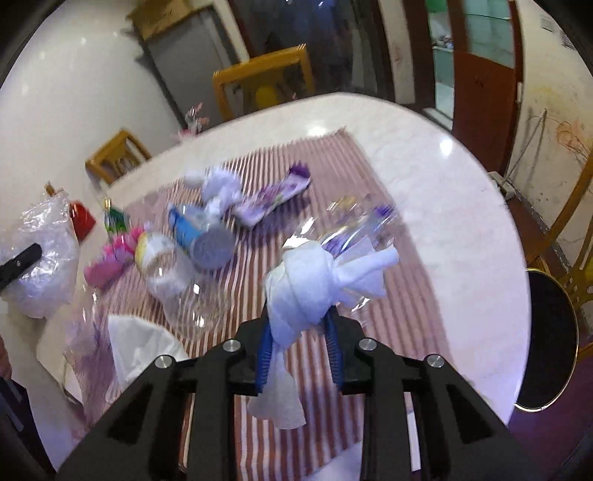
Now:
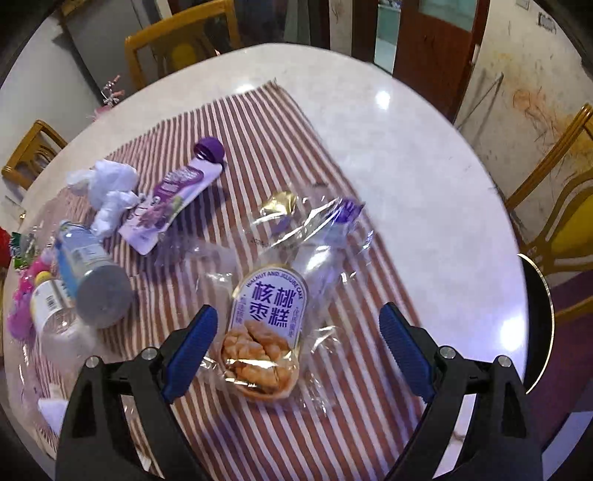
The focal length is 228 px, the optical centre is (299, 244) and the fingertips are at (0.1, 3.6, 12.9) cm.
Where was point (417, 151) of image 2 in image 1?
[445, 178]
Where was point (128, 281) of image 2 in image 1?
[232, 244]
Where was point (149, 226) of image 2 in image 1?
[257, 209]
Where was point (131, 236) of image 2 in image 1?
[243, 213]
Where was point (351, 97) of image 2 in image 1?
[401, 141]
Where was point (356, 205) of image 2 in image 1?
[389, 209]
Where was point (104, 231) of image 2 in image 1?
[214, 213]
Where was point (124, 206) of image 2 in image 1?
[231, 200]
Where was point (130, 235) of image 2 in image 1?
[242, 212]
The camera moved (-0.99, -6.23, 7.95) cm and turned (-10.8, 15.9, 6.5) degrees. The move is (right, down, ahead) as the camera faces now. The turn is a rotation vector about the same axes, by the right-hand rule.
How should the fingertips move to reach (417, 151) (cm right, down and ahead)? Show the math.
In image 1: (445, 178)
Lens distortion: too large to triangulate
Depth ≈ 19.5 cm
Right of the camera ≈ 11.9 cm
Down from the camera ≈ -9.4 cm
From the fingertips = (right, down, depth) - fingertips = (11.9, -9.4, 19.5) - (0.1, 3.6, 12.9) = (11.8, -13.0, 6.6) cm
Between the fingers? no
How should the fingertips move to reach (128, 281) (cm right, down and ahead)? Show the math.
In image 1: (232, 244)
Lens distortion: too large to triangulate
Depth ≈ 13.7 cm
Right of the camera ≈ -13.1 cm
Down from the camera ≈ 2.9 cm
From the fingertips = (right, down, depth) - fingertips = (-13.1, 2.9, 13.7) - (0.1, 3.6, 12.9) = (-13.2, -0.7, 0.8) cm
Between the fingers? no
